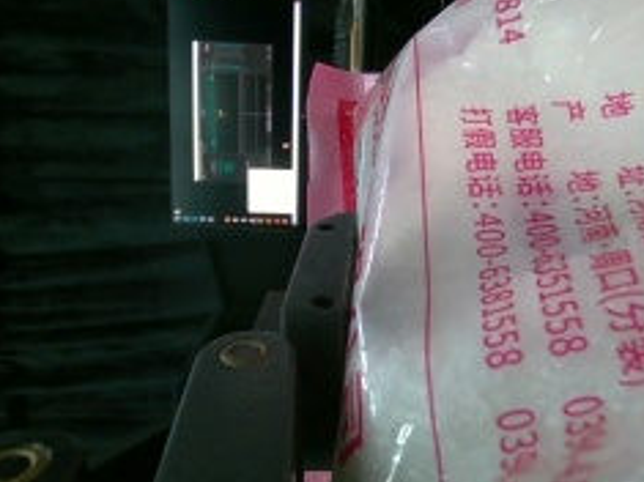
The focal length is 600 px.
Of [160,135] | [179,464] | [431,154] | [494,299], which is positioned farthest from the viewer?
[160,135]

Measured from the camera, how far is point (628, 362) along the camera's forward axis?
70 mm

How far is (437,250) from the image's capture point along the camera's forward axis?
0.092 m

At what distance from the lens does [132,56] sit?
248.0 centimetres

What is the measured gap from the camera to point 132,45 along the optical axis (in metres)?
2.474

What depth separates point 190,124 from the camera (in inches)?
88.31

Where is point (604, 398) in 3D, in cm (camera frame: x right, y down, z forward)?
(3.5, 1.9, 6.8)

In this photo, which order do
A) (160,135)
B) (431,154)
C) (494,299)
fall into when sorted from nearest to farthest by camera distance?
1. (494,299)
2. (431,154)
3. (160,135)

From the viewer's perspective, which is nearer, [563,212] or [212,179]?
[563,212]

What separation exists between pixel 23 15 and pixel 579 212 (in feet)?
9.259

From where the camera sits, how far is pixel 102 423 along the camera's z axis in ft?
9.011

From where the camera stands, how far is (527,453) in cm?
6.7

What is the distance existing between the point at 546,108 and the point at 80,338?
283.0 centimetres

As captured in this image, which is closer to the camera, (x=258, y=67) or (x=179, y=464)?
(x=179, y=464)

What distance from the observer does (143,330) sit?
8.733ft

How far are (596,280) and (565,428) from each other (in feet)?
0.077

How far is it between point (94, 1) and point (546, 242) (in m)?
2.706

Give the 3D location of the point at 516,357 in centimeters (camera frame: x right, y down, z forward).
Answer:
(2.6, 1.5, 7.5)

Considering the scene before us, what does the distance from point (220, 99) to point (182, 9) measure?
332 mm

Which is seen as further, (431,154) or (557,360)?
(431,154)

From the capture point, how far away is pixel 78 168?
2.582 metres

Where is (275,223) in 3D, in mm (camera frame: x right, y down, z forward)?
(-163, -65, 2270)

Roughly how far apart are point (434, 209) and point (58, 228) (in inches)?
108.73
